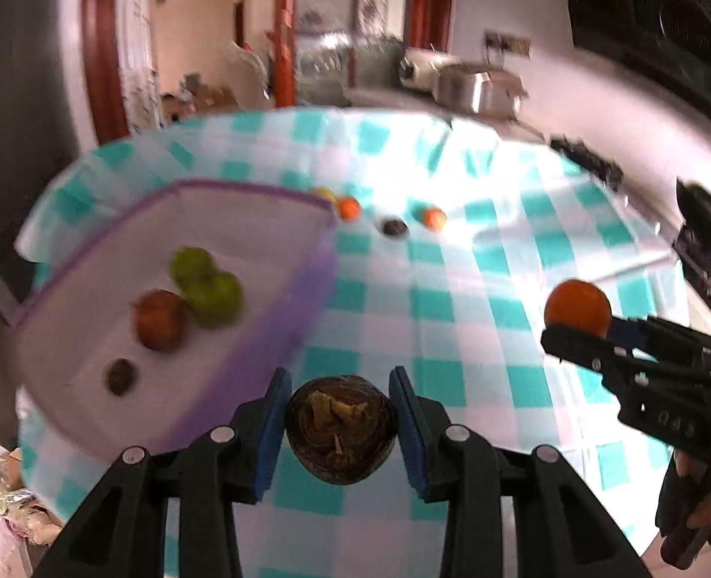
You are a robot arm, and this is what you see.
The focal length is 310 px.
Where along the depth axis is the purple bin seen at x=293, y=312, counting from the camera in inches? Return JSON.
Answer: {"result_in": 9.6}
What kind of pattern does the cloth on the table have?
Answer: It has a teal and white checked pattern.
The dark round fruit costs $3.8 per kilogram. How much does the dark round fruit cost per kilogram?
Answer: It costs $3.8 per kilogram.
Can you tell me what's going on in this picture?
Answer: A black gripper holds a dark round fruit over a covered table, with more fruit in a bin and another gripper holding an orange one on the right.
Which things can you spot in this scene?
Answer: Grippers, fruits, a bin, a tablecloth, a metal pot
